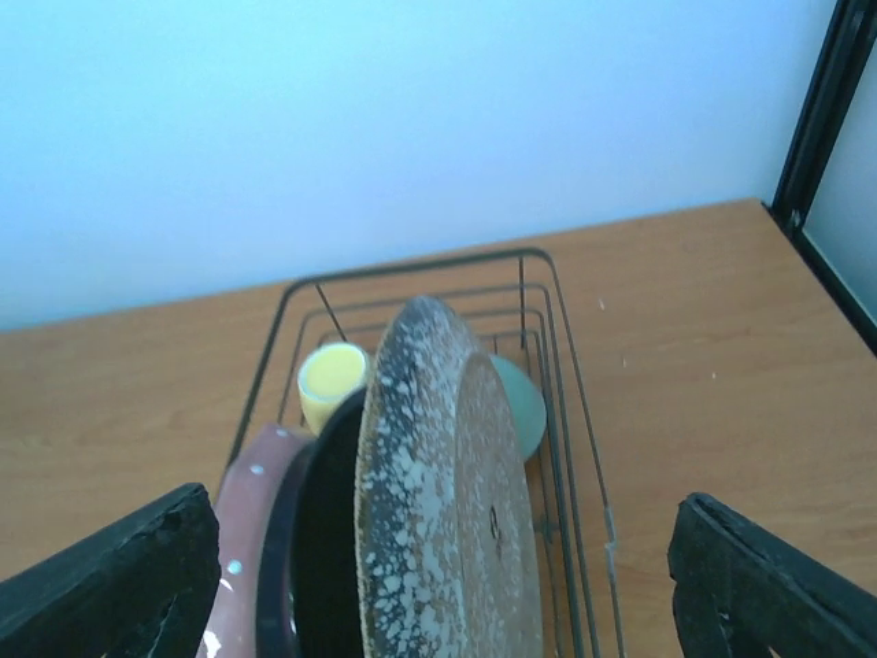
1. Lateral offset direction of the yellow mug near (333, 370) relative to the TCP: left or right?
Left.
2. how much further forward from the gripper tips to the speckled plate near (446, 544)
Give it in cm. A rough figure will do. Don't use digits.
Six centimetres.
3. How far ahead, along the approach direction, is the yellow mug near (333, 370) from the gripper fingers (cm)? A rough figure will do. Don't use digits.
Twenty-eight centimetres.
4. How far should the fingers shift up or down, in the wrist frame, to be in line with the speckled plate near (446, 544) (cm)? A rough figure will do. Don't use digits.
Down by eight centimetres.
